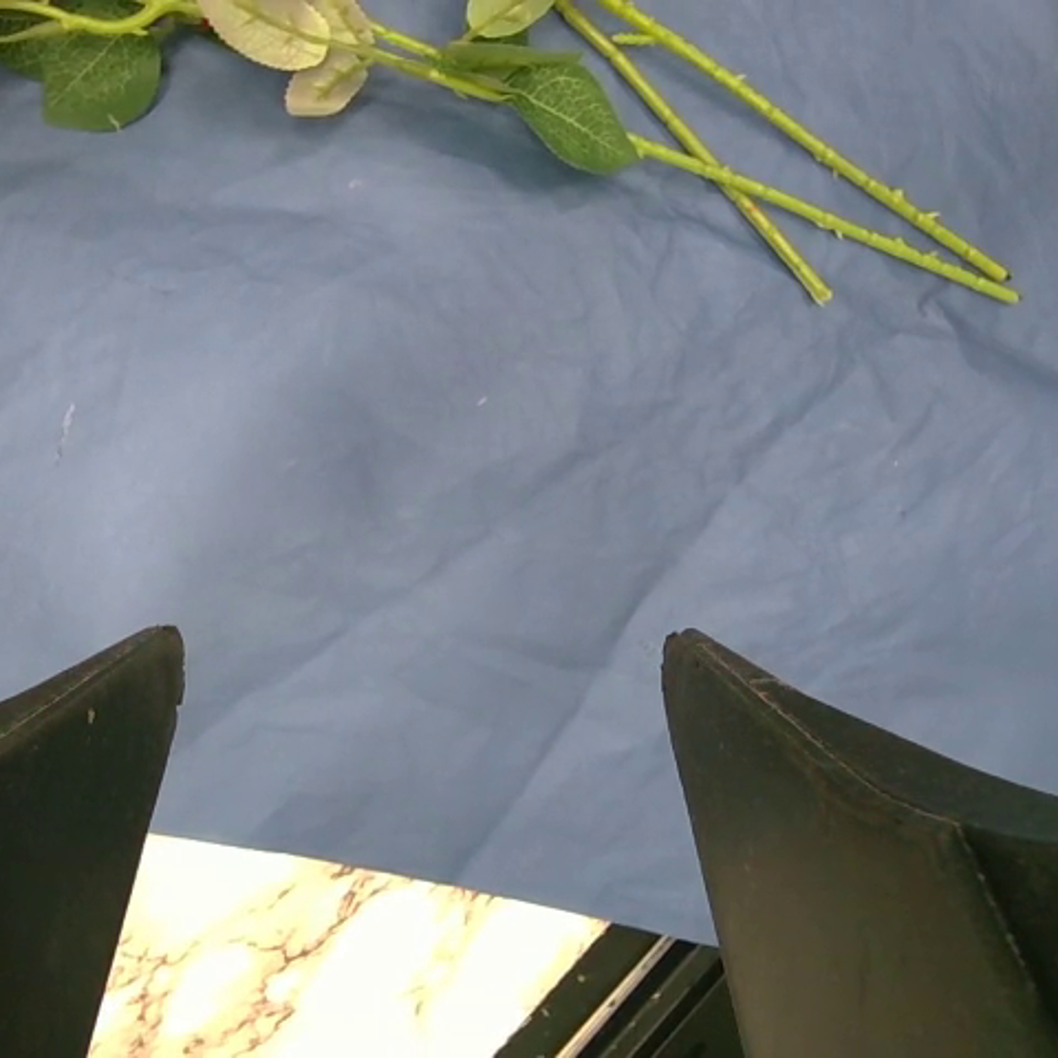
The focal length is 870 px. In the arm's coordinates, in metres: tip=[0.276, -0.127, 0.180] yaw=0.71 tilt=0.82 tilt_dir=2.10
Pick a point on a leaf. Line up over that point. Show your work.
Leaf: at (560, 100)
Going straight down, the gripper lands at: (351, 558)
Gap right in the image ≈ 0.067 m
Gap up in the image ≈ 0.152 m
Image right, in the arm's axes = (cos(yaw), sin(yaw)) = (cos(0.71), sin(0.71)) = (0.758, 0.652)
Image up, in the arm's axes = (-sin(yaw), cos(yaw)) = (-0.652, 0.758)
Move = gap right × image right + gap up × image up = 0.067 × (0.758, 0.652) + 0.152 × (-0.652, 0.758) = (-0.048, 0.159) m
Target = tip + move = (0.276, -0.127) + (-0.048, 0.159) = (0.228, 0.032) m
Length of the move = √((-0.048)² + 0.159²) = 0.166 m
Lined up to begin with (within 0.02 m)? 0.166 ≥ 0.02, so no
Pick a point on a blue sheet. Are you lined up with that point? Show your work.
Blue sheet: at (433, 417)
Going straight down, the gripper lands at: (351, 558)
Gap right in the image ≈ 0.029 m
Gap up in the image ≈ 0.050 m
Image right, in the arm's axes = (cos(yaw), sin(yaw)) = (cos(0.71), sin(0.71)) = (0.758, 0.652)
Image up, in the arm's axes = (-sin(yaw), cos(yaw)) = (-0.652, 0.758)
Move = gap right × image right + gap up × image up = 0.029 × (0.758, 0.652) + 0.050 × (-0.652, 0.758) = (-0.011, 0.057) m
Target = tip + move = (0.276, -0.127) + (-0.011, 0.057) = (0.265, -0.070) m
Length of the move = √((-0.011)² + 0.057²) = 0.058 m
Lined up (within 0.02 m)? 0.058 ≥ 0.02, so no
